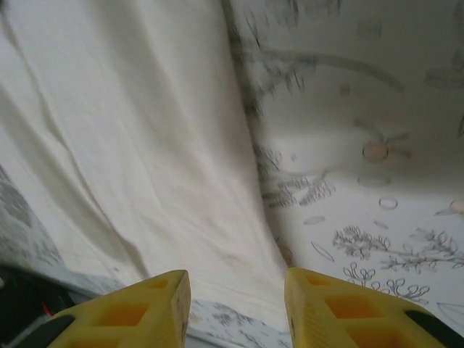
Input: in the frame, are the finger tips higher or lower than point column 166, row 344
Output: higher
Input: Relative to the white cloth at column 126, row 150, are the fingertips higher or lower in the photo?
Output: lower
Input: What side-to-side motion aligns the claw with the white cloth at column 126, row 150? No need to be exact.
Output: left by 7 cm
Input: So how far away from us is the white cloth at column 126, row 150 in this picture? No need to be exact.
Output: 17 cm
